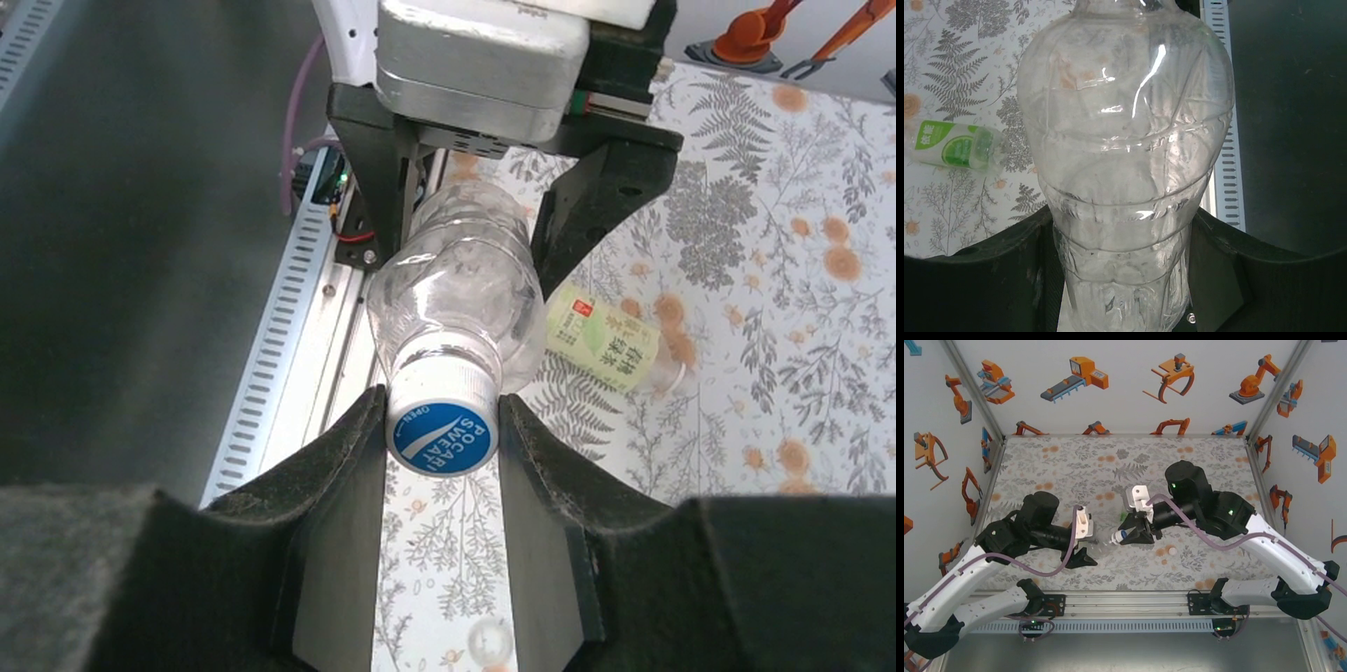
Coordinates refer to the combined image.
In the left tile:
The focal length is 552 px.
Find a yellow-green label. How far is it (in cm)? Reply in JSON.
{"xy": [602, 336], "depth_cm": 47.0}
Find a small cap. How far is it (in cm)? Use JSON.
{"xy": [490, 643], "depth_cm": 43.7}
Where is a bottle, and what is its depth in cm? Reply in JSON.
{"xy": [455, 301], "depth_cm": 16.9}
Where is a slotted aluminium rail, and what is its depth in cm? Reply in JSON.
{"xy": [273, 341], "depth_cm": 51.0}
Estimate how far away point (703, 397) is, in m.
0.516
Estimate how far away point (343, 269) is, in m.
0.537
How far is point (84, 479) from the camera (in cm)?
45.9
